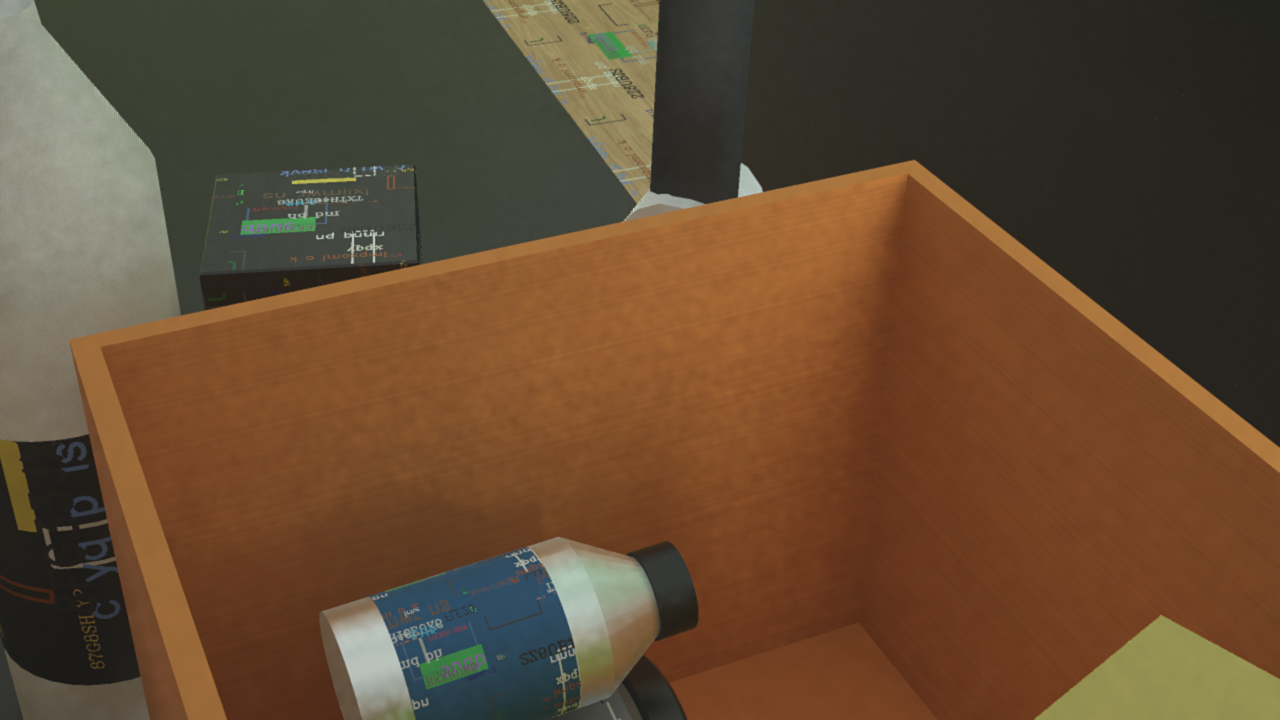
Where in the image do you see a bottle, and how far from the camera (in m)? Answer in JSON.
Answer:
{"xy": [507, 634], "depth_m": 0.509}

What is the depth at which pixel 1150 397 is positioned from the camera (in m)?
0.508

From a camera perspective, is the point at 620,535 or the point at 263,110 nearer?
the point at 620,535

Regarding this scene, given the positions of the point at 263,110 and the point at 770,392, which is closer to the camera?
the point at 770,392

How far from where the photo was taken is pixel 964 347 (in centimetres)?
59.9

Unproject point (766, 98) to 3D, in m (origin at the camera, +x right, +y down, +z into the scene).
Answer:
(0.125, -0.258, 1.672)

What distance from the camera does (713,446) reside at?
2.094ft

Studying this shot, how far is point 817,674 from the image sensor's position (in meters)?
0.703

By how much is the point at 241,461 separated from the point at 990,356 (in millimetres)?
256

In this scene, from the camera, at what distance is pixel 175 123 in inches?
44.71

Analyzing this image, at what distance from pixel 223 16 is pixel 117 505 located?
0.894 meters

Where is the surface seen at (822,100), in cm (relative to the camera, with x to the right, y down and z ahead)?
(16.7, -23.8, 155.0)

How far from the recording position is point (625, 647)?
525 mm

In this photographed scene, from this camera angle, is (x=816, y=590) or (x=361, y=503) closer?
(x=361, y=503)

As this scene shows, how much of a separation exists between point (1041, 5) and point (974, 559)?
65.9cm

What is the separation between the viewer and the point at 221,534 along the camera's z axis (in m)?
0.564

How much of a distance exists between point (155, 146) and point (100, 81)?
11.8 centimetres

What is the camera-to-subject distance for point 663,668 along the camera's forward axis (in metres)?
0.692
